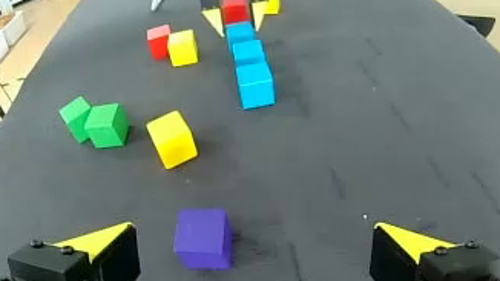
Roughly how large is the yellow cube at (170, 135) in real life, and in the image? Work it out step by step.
Physical span ≈ 4.2 cm
Opposite edges: (161, 116), (184, 162)
Apparent span = √((184 − 161)² + (162 − 116)²) = 51 px
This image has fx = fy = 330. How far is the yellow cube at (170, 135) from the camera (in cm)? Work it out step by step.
Depth = focal length × physical span ÷ apparent span = 330 × 4.2 ÷ 51 = 27.2 cm
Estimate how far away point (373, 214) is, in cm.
21.3
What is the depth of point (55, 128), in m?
0.313
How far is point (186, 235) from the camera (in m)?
0.180
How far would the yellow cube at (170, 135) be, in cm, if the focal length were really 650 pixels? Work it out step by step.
Depth = focal length × physical span ÷ apparent span = 650 × 4.2 ÷ 51 = 53.5 cm
